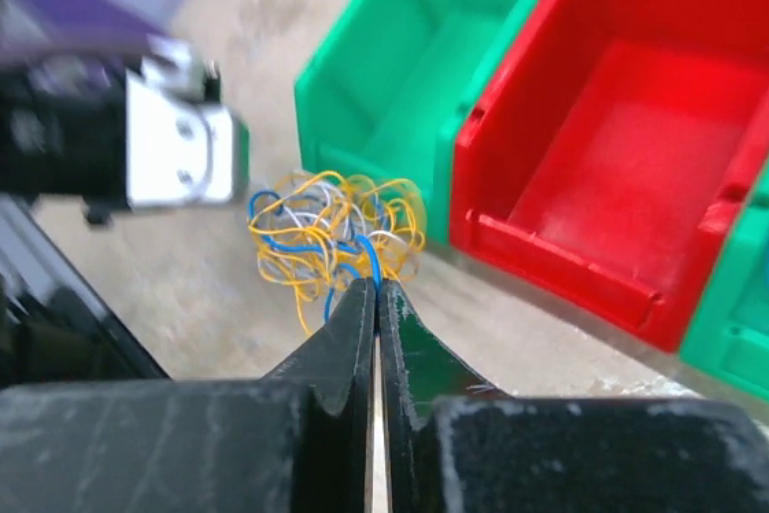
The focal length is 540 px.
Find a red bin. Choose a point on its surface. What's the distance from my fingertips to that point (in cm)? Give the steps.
Where the fingertips would meet: at (378, 292), depth ≈ 14.9 cm
Red bin: at (614, 143), depth ≈ 30.2 cm
Forward = object depth − fingertip depth = 30.2 − 14.9 = 15.3 cm
Right of the fingertips ≈ 13.1 cm
Down from the fingertips ≈ -6.5 cm
Straight-line distance = √(forward² + right² + down²) = √(15.3² + 13.1² + (-6.5)²) = 21.2 cm
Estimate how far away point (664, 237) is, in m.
0.27
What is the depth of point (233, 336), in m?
0.38
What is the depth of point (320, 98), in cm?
33.4
